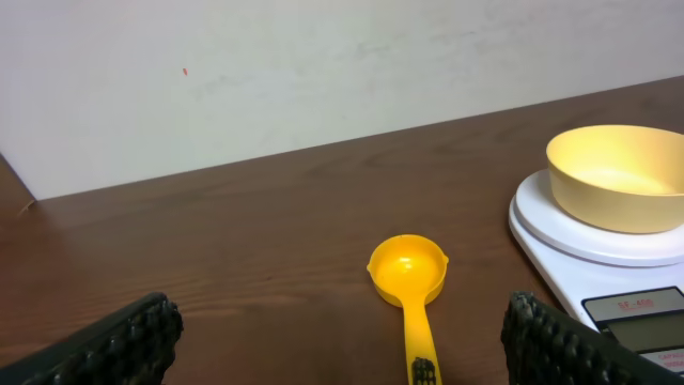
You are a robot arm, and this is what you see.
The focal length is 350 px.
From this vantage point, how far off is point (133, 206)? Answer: 540 mm.
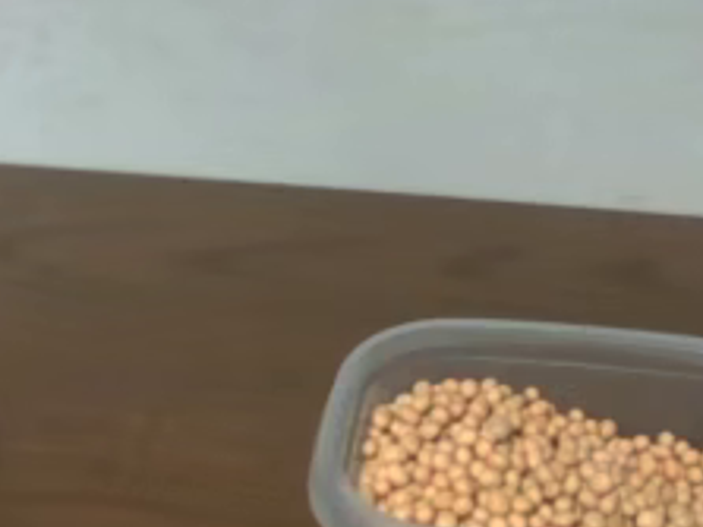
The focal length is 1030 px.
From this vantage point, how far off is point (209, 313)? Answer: 493 mm.
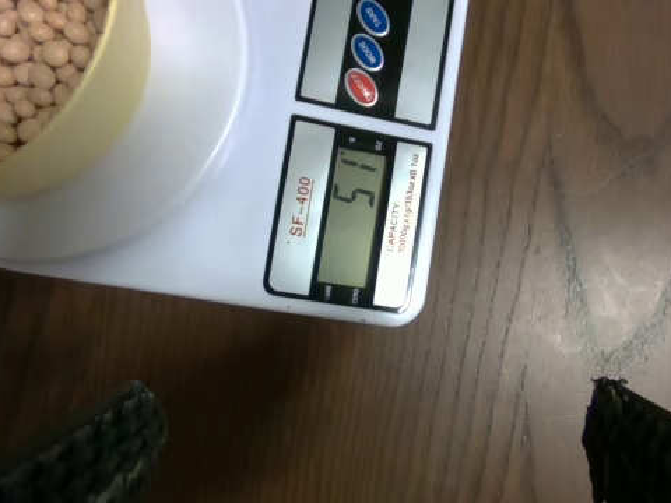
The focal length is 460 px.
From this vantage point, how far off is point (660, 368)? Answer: 188 mm.
